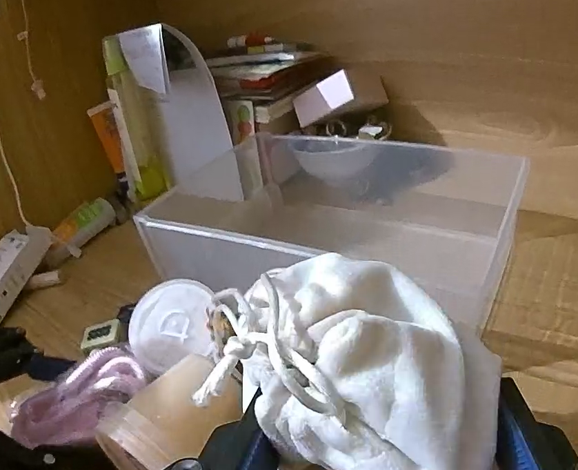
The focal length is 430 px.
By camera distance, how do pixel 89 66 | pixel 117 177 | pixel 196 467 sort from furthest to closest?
1. pixel 117 177
2. pixel 89 66
3. pixel 196 467

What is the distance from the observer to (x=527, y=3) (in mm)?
304

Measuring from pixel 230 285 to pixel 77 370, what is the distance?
12.6cm

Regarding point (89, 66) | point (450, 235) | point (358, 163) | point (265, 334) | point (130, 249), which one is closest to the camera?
point (265, 334)

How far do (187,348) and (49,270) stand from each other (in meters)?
0.308

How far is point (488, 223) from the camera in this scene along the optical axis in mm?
324

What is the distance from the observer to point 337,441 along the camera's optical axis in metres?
0.082

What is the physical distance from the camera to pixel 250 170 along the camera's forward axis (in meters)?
0.411

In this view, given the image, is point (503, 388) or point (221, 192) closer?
point (503, 388)

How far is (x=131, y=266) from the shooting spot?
0.414 m

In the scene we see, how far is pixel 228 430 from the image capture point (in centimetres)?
9.1

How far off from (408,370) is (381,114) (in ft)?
1.341

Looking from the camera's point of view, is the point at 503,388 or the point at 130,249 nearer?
the point at 503,388

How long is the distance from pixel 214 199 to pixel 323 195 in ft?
0.367

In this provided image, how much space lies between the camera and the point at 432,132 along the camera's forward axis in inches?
17.05

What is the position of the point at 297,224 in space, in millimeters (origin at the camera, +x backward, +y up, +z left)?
(-403, 10, -8)

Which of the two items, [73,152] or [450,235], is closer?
[450,235]

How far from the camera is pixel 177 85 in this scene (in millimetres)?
439

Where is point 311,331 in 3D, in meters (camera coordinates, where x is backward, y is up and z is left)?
(-0.095, -0.022, -0.005)

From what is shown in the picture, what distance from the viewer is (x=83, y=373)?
0.827 ft

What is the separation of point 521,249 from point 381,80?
0.242 m

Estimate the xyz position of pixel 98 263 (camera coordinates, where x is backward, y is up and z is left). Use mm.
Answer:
(-436, -26, 211)

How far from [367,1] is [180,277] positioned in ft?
1.075
